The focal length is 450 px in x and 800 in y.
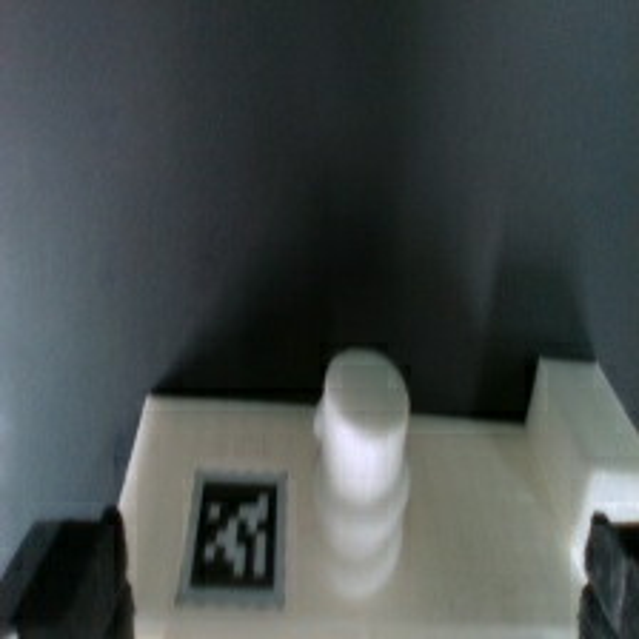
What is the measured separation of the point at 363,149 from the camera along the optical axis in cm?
12.1

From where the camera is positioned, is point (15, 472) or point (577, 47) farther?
point (15, 472)

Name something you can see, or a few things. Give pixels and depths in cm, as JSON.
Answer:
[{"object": "cabinet", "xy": [457, 529], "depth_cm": 12.2}, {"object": "square tag", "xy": [241, 534], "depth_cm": 11.4}, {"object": "rounded white peg", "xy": [363, 443], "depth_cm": 9.9}]

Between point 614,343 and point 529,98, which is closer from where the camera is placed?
point 529,98

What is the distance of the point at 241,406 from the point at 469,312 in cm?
7.2

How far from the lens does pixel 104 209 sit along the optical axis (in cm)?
12.0

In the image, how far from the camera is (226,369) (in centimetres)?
13.7

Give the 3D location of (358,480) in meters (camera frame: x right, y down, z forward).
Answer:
(0.008, 0.021, 0.102)

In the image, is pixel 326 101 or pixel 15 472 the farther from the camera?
pixel 15 472

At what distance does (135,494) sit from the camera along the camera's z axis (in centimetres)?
11.8

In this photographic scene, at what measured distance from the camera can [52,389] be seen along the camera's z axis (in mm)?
135

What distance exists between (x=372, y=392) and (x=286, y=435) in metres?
0.039

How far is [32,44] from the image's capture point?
10.8 cm

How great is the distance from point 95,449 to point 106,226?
0.145 ft

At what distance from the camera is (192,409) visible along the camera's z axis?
13.7 cm

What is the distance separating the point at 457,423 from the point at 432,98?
61mm

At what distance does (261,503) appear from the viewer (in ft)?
0.395

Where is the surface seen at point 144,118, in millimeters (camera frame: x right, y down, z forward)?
(-46, -28, 115)
